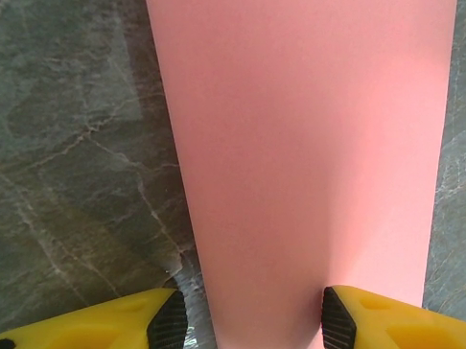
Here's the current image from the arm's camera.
What's the distance between the gripper's fingertips and the thin pink sheet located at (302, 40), in centimeters? 6.3 cm, roughly.
